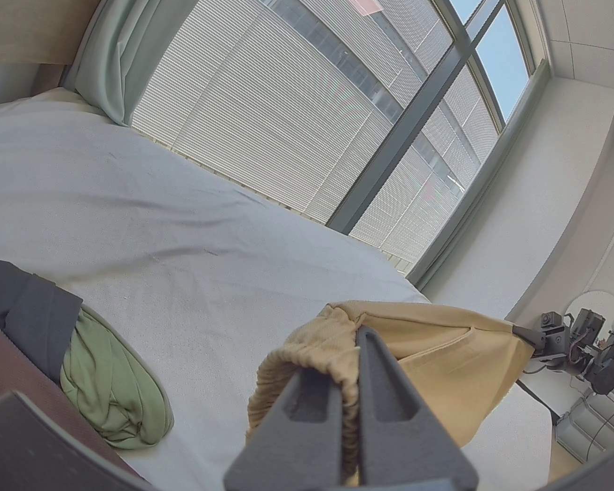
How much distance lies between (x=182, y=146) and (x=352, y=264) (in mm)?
937

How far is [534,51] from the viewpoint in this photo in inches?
47.91

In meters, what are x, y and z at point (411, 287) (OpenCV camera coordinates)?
(0.600, 0.263, 1.351)

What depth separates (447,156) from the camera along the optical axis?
5.144 ft

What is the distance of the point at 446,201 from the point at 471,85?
3.210 feet

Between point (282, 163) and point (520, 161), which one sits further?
point (520, 161)

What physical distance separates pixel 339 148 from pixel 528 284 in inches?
69.38

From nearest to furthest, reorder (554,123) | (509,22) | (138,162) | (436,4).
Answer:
(138,162), (436,4), (509,22), (554,123)

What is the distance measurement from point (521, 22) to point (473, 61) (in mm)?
967

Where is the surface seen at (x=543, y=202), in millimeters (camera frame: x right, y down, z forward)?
(1898, -267, 1388)

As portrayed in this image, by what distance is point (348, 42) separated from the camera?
0.965 meters

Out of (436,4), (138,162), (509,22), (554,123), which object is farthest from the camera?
(554,123)

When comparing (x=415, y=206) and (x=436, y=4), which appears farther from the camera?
(x=415, y=206)

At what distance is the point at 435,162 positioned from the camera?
1.549 m

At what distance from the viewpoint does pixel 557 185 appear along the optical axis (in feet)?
4.269

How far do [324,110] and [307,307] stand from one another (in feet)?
3.356

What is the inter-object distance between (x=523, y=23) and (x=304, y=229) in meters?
2.670

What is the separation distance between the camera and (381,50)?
104.2cm

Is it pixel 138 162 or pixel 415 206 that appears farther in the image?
pixel 415 206

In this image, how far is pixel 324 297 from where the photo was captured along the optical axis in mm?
685

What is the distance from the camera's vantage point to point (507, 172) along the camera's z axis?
1.630 metres

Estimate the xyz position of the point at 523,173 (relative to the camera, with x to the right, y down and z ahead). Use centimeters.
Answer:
(186.2, -55.5, 152.3)

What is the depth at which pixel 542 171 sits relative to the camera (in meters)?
1.396
